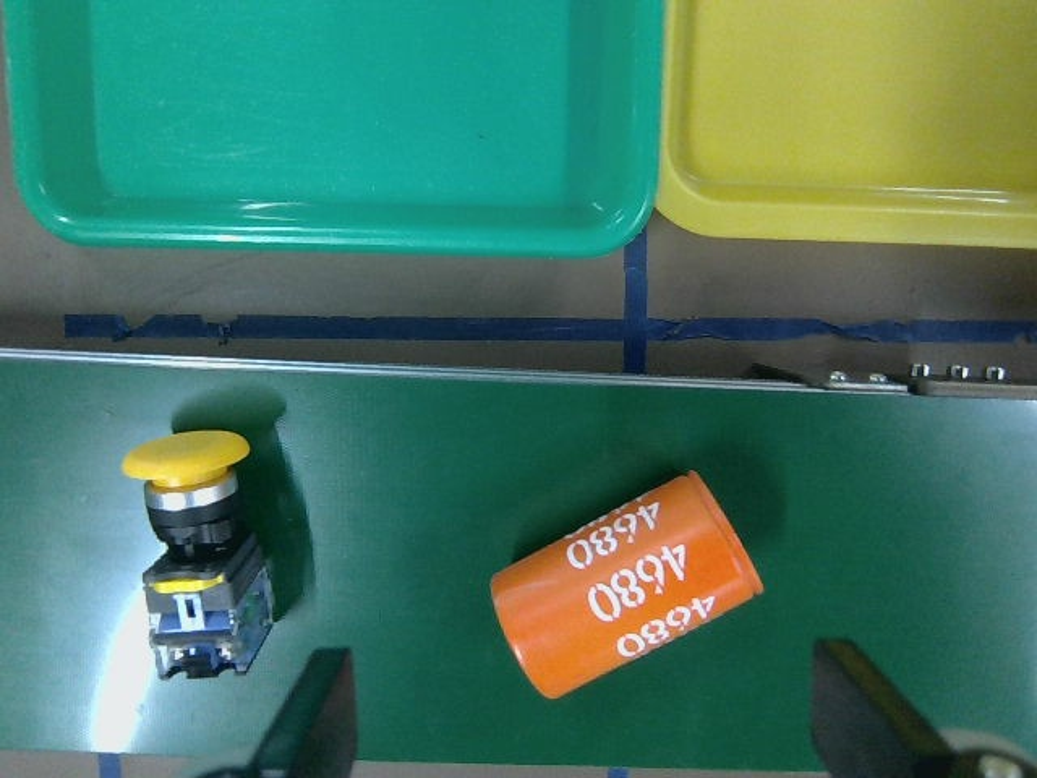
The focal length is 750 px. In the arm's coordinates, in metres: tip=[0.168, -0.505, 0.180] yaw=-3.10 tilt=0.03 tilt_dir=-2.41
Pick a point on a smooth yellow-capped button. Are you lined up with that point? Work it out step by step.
Smooth yellow-capped button: at (182, 461)
Where the gripper would land: (554, 549)
Error right in the image ≈ -0.118 m
Error up in the image ≈ 0.030 m
Image right, in the arm's axes = (cos(yaw), sin(yaw)) = (cos(-3.10), sin(-3.10)) = (-0.999, -0.042)
Image up, in the arm's axes = (-sin(yaw), cos(yaw)) = (0.042, -0.999)
Move = error right × image right + error up × image up = -0.118 × (-0.999, -0.042) + 0.030 × (0.042, -0.999) = (0.119, -0.025) m
Target = tip + move = (0.168, -0.505) + (0.119, -0.025) = (0.287, -0.530) m
Length of the move = √(0.119² + (-0.025)²) = 0.122 m
Lined up (within 0.02 m)? 0.122 ≥ 0.02, so no
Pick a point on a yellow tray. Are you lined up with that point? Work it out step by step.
Yellow tray: at (827, 120)
Where the gripper would land: (554, 549)
Error right in the image ≈ 0.125 m
Error up in the image ≈ 0.153 m
Image right, in the arm's axes = (cos(yaw), sin(yaw)) = (cos(-3.10), sin(-3.10)) = (-0.999, -0.042)
Image up, in the arm's axes = (-sin(yaw), cos(yaw)) = (0.042, -0.999)
Move = error right × image right + error up × image up = 0.125 × (-0.999, -0.042) + 0.153 × (0.042, -0.999) = (-0.118, -0.158) m
Target = tip + move = (0.168, -0.505) + (-0.118, -0.158) = (0.050, -0.663) m
Length of the move = √((-0.118)² + (-0.158)²) = 0.197 m
Lined up (within 0.02 m)? 0.197 ≥ 0.02, so no
